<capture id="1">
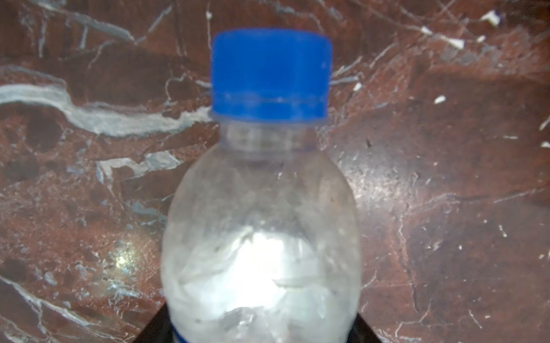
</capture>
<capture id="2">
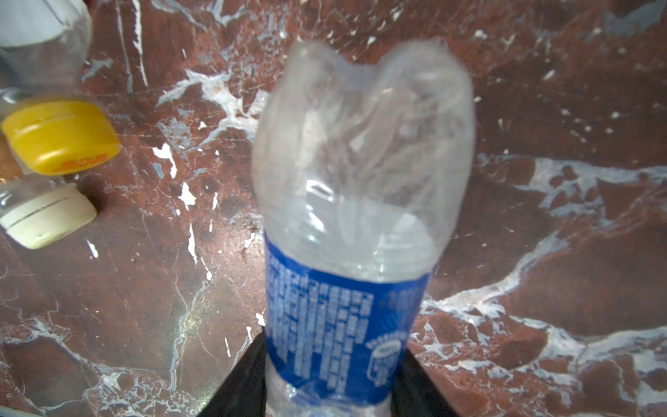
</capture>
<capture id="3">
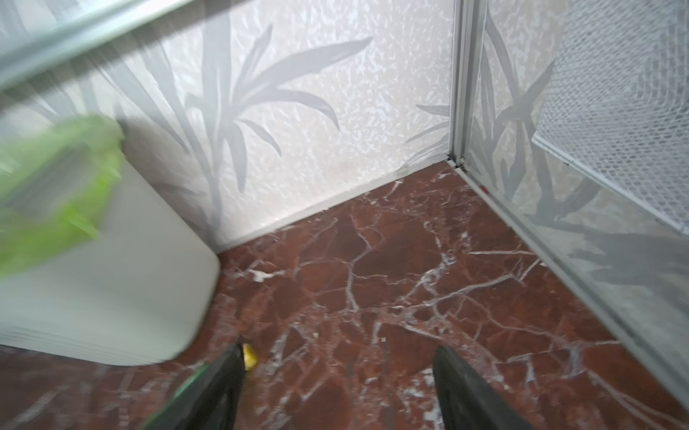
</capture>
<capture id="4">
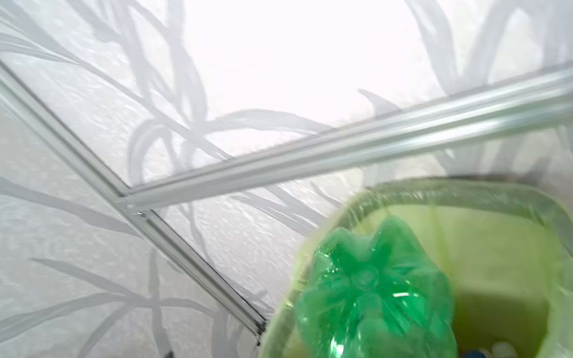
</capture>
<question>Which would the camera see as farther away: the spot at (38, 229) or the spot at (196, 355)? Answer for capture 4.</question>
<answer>the spot at (196, 355)</answer>
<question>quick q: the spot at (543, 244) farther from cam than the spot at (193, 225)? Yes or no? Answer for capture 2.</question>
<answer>no</answer>
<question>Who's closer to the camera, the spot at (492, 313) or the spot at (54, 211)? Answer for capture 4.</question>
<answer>the spot at (492, 313)</answer>
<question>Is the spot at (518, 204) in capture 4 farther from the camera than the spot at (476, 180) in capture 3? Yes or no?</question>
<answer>no</answer>
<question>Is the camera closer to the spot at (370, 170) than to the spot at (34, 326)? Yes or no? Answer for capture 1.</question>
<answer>yes</answer>
